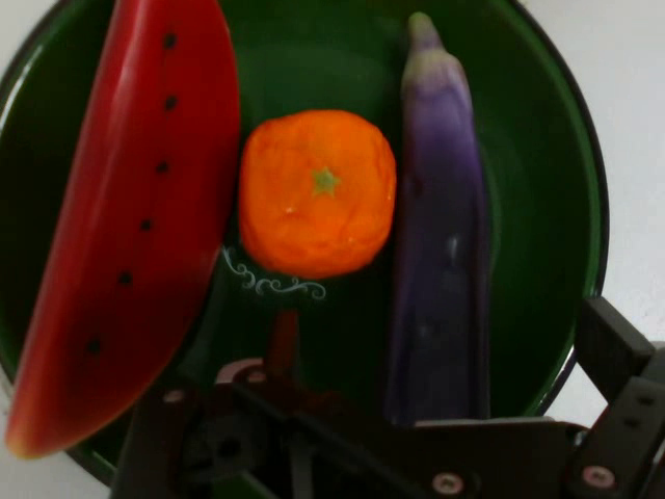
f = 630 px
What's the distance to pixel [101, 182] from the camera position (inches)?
6.8 inches
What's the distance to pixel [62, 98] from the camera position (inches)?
8.9 inches
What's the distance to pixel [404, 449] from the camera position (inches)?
4.0 inches
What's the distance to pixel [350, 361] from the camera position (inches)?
9.8 inches
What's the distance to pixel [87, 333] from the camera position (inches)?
7.0 inches
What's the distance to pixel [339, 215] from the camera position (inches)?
7.8 inches
